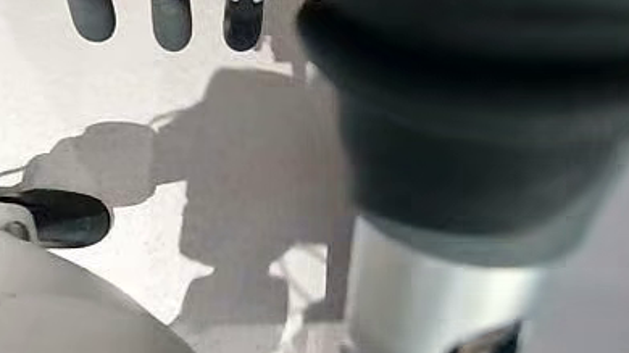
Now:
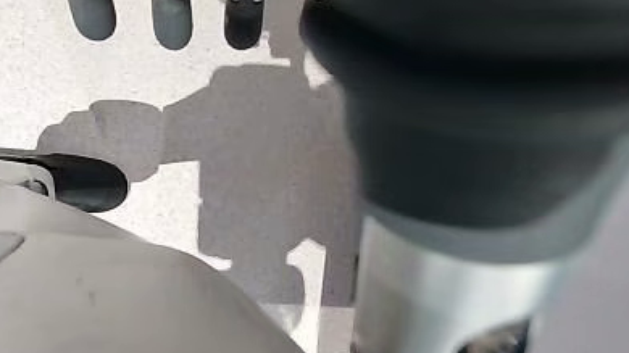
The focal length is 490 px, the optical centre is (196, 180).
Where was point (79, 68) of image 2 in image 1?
[56, 99]
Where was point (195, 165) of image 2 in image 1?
[180, 187]
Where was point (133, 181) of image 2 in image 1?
[119, 207]
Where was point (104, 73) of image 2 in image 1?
[80, 101]
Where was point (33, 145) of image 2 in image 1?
[12, 180]
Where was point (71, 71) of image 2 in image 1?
[47, 102]
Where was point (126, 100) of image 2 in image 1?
[105, 127]
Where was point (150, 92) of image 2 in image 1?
[129, 117]
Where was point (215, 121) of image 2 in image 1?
[197, 141]
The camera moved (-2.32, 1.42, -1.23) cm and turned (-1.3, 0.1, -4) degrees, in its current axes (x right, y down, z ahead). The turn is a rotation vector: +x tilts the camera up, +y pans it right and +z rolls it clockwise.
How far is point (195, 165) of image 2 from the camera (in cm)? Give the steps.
Match in image 1: (180, 187)
Lens distortion: small
With the camera's turn undone = (180, 187) rotated by (1.3, -0.1, 4) degrees = (179, 175)
Disparity in x = 179 - 195 = -16 px
Pixels from centre = 179 - 196 = -17 px
Depth = (focal length · move right - pixels from centre · move ahead) / disparity = (490 · (-2.32) - (-17) · (-1.23)) / (-16) = (-1136.8 - 20.91) / (-16) = -1157.71 / (-16) = 72.4 cm
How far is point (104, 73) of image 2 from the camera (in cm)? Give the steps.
Match in image 1: (80, 101)
Lens distortion: small
With the camera's turn undone = (80, 101) rotated by (1.3, -0.1, 4) degrees = (85, 82)
Disparity in x = 85 - 104 = -19 px
Pixels from centre = 85 - 196 = -111 px
Depth = (focal length · move right - pixels from centre · move ahead) / disparity = (490 · (-2.32) - (-111) · (-1.23)) / (-19) = (-1136.8 - 136.53) / (-19) = -1273.33 / (-19) = 67.0 cm
